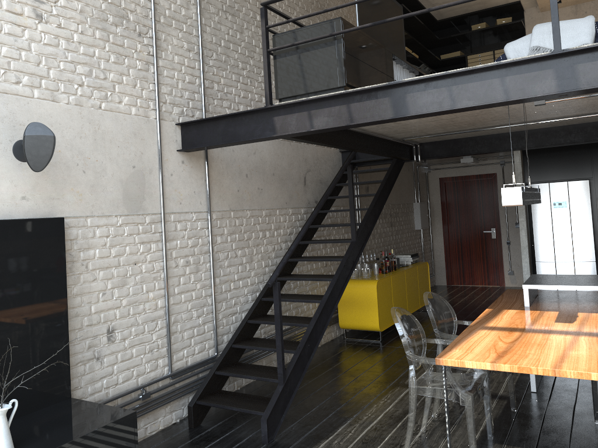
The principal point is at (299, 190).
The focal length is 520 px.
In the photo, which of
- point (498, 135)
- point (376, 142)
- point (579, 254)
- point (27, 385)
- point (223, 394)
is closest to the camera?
point (27, 385)

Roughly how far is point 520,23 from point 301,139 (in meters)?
7.16

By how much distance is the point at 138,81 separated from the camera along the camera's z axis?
4161 millimetres

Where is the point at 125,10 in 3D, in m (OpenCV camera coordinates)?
(-1.38, -1.43, 4.10)

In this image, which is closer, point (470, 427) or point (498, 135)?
point (470, 427)

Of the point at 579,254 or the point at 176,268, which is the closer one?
the point at 176,268

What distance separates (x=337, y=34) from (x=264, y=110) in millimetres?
818

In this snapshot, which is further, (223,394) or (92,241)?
(223,394)

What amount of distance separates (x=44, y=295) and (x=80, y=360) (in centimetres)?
59

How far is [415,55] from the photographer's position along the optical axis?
29.6 feet

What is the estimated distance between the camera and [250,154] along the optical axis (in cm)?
541

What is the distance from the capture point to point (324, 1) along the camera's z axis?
7214 millimetres

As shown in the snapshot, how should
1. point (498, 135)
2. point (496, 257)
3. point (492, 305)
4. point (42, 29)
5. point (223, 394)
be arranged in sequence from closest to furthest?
1. point (42, 29)
2. point (223, 394)
3. point (492, 305)
4. point (498, 135)
5. point (496, 257)

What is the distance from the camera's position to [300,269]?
6.12 meters

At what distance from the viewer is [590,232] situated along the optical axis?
674 centimetres

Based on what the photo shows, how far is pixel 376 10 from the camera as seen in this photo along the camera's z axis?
5.14 meters

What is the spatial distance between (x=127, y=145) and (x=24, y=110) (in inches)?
32.9

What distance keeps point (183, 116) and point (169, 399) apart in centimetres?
238

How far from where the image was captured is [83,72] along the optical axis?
3.72 m

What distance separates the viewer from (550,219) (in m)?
6.96

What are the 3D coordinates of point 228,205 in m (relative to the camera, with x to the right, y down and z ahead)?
(-0.69, 0.14, 5.02)

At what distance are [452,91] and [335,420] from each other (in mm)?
2672

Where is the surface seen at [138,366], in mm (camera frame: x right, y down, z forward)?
(-1228, 1347, 3960)
